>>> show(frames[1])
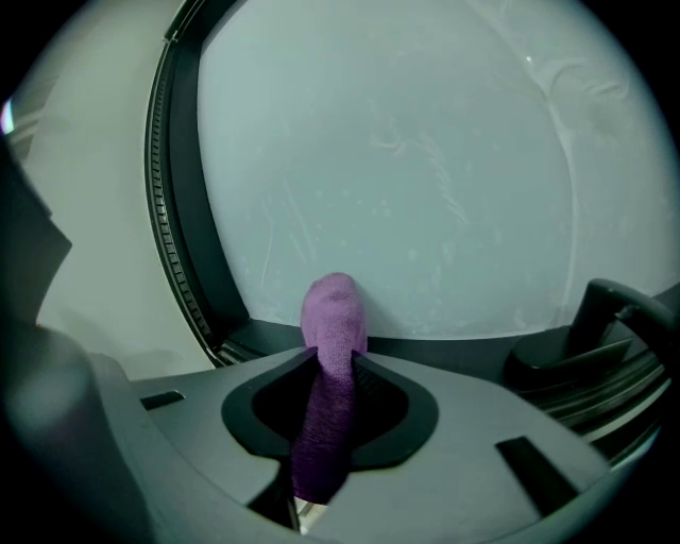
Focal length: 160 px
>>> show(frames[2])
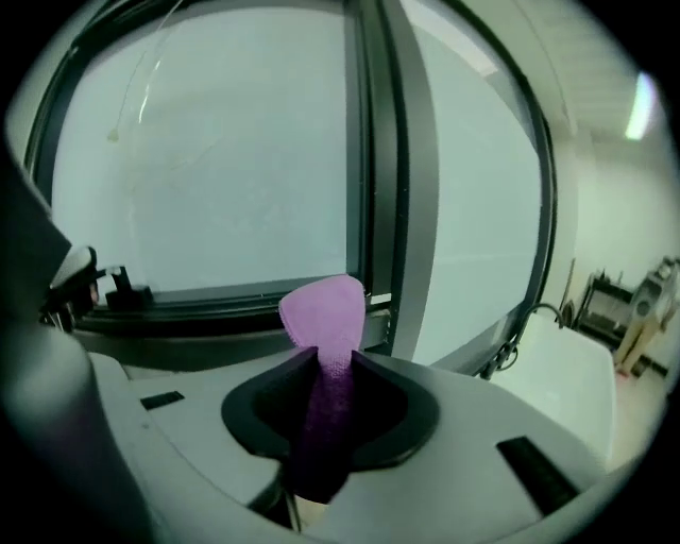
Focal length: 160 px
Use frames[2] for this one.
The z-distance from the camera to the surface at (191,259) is 205 millimetres.
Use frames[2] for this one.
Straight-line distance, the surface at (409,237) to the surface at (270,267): 217 millimetres.
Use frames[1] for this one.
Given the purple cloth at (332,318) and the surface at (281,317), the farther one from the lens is the surface at (281,317).
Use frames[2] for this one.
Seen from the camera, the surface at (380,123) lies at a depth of 152 millimetres.
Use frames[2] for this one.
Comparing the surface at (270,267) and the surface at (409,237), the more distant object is the surface at (270,267).
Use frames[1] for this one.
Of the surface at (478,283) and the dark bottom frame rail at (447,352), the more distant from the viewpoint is the dark bottom frame rail at (447,352).
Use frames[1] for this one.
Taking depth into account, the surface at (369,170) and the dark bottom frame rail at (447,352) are 158 millimetres apart.
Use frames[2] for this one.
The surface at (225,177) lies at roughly 189 millimetres from the camera.
